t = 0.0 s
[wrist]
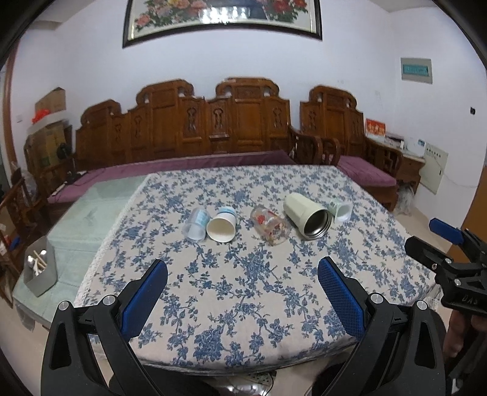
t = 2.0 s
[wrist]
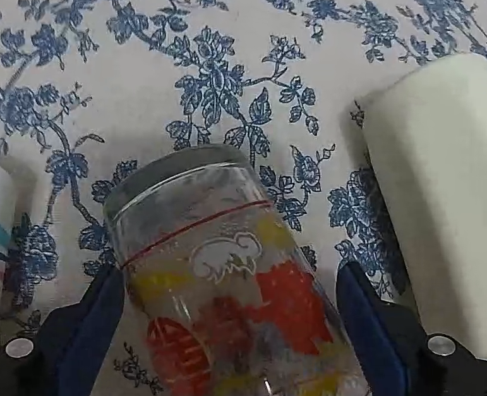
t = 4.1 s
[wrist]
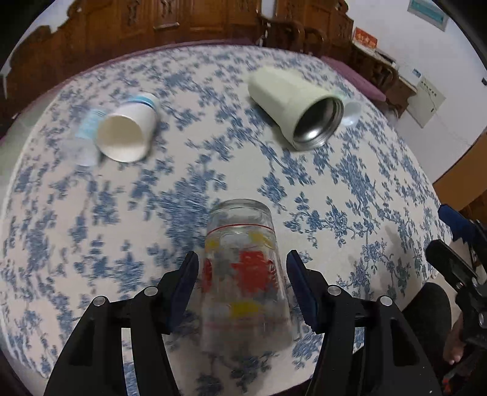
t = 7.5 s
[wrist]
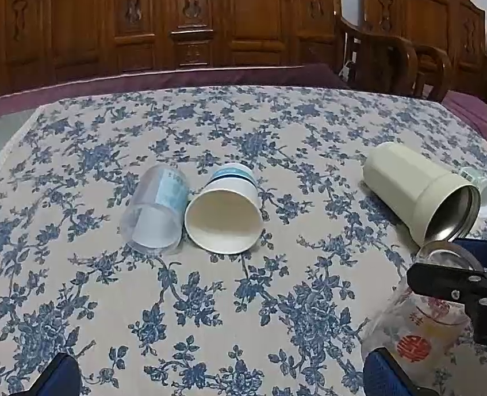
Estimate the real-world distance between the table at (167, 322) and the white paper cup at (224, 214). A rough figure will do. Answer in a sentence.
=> It's about 4 inches.
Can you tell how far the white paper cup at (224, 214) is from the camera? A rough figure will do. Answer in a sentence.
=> It's about 13 inches away.
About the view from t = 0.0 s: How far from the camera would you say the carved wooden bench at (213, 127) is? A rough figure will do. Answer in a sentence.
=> I'd say 55 inches.
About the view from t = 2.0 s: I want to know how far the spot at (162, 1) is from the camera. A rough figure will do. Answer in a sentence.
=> The spot at (162, 1) sits about 7 inches away.
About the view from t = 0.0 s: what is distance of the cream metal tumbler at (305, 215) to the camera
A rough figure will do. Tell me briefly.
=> Estimated at 17 inches.
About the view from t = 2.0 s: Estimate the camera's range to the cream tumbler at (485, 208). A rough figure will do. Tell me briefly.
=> Roughly 4 inches.
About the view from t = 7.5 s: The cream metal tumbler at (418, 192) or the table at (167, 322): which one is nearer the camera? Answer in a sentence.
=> The table is closer to the camera.
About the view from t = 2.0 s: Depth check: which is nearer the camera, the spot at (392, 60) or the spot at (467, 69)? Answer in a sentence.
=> That would be the spot at (467, 69).
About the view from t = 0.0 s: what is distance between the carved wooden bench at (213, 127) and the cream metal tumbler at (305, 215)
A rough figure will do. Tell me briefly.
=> roughly 49 inches
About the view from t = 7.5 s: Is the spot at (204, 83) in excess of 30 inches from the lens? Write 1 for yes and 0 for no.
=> 1
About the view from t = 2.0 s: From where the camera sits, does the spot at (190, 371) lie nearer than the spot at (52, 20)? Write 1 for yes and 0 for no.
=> 1
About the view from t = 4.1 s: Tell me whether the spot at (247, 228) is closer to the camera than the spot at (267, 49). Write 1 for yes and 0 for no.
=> 1
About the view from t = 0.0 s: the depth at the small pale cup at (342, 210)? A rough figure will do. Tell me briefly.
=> About 20 inches from the camera.
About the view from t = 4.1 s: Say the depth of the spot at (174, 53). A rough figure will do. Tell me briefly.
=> Roughly 15 inches.
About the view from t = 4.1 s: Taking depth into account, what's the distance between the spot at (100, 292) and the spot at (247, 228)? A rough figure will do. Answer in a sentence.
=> My estimate is 6 inches.
